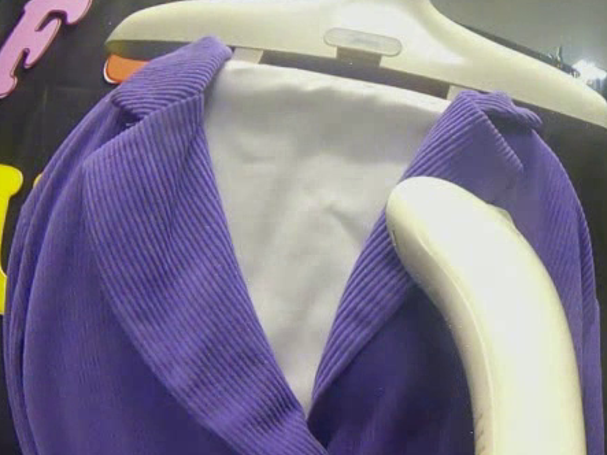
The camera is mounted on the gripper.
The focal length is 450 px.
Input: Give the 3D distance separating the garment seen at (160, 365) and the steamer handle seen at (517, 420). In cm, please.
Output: 14.8 centimeters.
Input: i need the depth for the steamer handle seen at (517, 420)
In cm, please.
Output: 9.5 centimeters.
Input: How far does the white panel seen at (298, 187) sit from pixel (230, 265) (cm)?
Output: 5.5 centimeters.
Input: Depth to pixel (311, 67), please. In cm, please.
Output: 26.1 centimeters.
